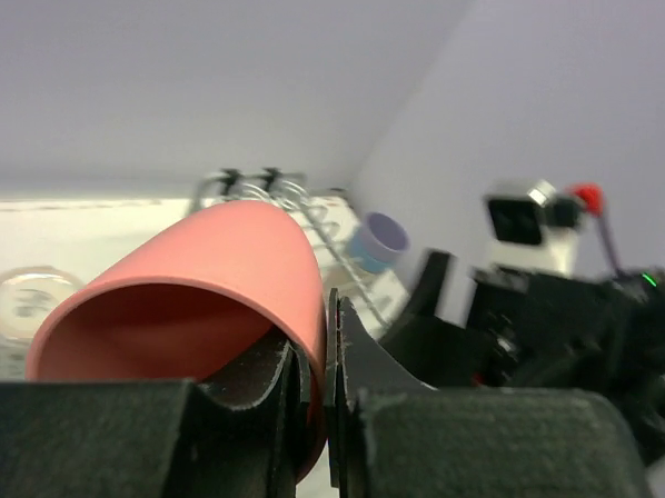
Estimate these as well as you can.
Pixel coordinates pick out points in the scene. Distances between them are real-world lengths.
Operator: Measure how far the point at 377,98 and the point at 81,50 are from each other. Round it.
Robot: 21 inches
Operator: Measure how far the point at 397,188 and the point at 354,207 are from each other. Round it.
Robot: 6 inches
Operator: Measure how far the point at 21,297 and the point at 489,182 are from each other. Round it.
Robot: 30 inches
Operator: What's the distance to the point at 555,213 from the camera position? Round it.
Robot: 11 inches
Operator: I'm trying to figure out how much farther back the point at 377,98 is than the point at 21,297. Any idea? Round it.
Robot: 21 inches
Operator: Tell me which of the point at 81,50 and the point at 489,182 is more distant from the lens.
Robot: The point at 489,182
